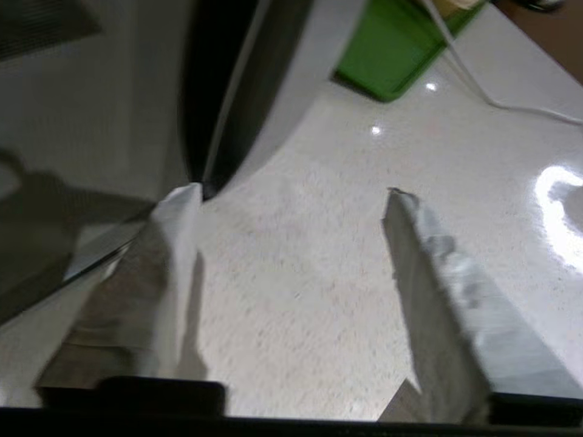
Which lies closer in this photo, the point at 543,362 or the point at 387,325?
the point at 543,362

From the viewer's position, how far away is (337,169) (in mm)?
362

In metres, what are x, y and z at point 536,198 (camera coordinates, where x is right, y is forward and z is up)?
(0.279, 0.471, 0.023)

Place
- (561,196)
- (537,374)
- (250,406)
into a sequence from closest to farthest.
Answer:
(537,374) → (250,406) → (561,196)

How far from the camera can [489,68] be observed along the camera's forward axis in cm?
53.9

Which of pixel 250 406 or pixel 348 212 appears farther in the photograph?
pixel 348 212

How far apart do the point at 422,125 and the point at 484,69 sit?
0.17 metres

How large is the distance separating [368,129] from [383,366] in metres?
0.23

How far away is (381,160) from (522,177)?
0.660 feet

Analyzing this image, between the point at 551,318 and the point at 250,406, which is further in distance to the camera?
the point at 551,318

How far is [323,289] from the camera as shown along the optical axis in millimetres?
302

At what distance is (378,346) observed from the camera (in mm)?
299

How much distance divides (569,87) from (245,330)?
616mm

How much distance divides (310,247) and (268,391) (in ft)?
0.37

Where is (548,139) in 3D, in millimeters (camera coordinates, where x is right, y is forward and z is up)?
(328, 530, 102)

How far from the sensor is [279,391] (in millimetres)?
256

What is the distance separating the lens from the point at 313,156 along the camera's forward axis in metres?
0.36

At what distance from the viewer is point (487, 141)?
0.47 m

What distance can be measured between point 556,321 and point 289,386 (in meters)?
0.30

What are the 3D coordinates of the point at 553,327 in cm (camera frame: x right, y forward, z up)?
(25.3, 39.9, -10.6)

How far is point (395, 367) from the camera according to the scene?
0.30m

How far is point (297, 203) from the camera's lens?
32.9cm

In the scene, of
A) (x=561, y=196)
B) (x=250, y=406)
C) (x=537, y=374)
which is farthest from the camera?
(x=561, y=196)
